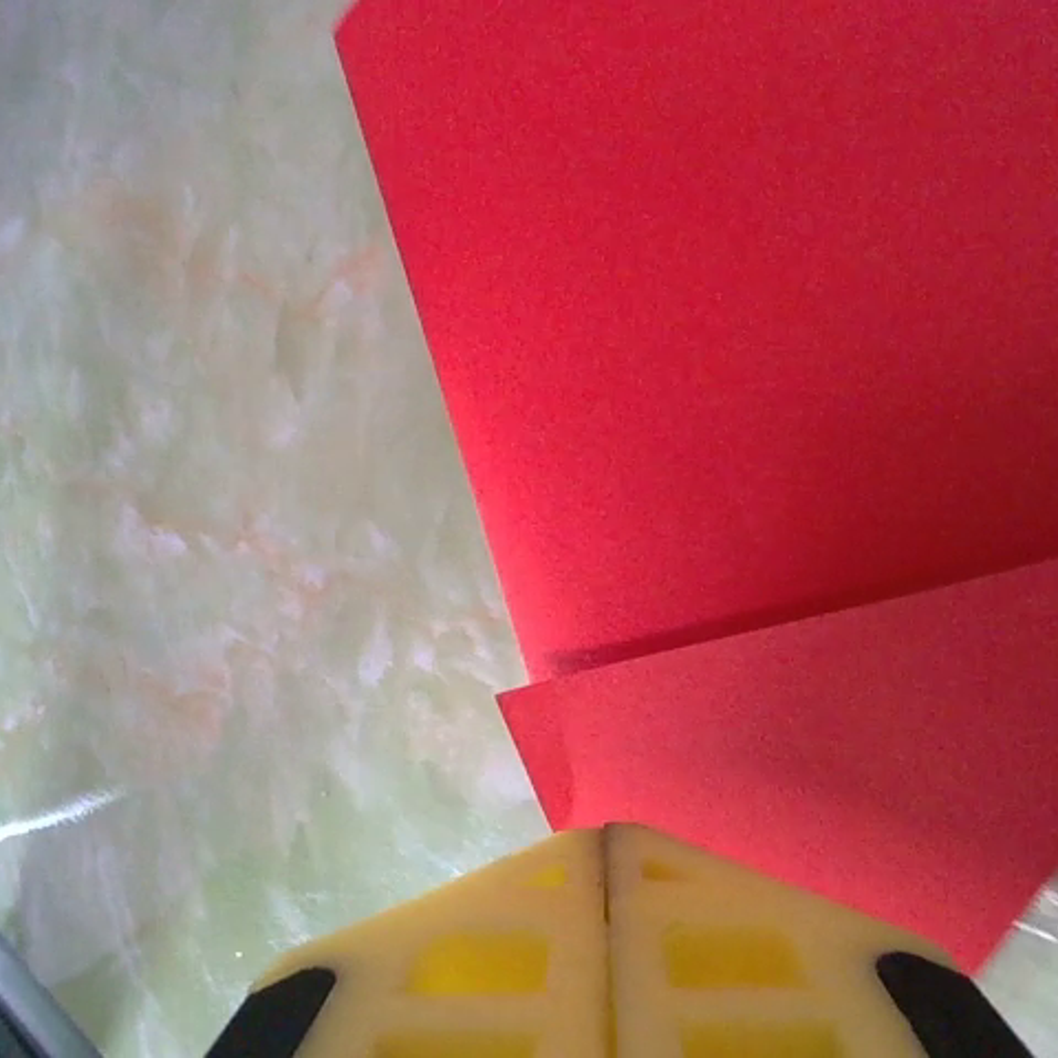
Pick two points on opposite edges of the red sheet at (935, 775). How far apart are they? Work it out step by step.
Real size ~ 4.5 cm
Edge pixels: (893, 601), (980, 961)
Size in the image = sqrt((980 - 893)**2 + (961 - 601)**2) = 370 px
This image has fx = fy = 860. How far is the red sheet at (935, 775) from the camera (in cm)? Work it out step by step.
Depth = focal length * real size / size in the image = 860 * 4.5 / 370 = 10.5 cm
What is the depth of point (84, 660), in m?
0.26
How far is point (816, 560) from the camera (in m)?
0.11
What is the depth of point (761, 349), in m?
0.11
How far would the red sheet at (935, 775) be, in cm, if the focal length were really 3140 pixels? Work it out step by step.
Depth = focal length * real size / size in the image = 3140 * 4.5 / 370 = 38.2 cm
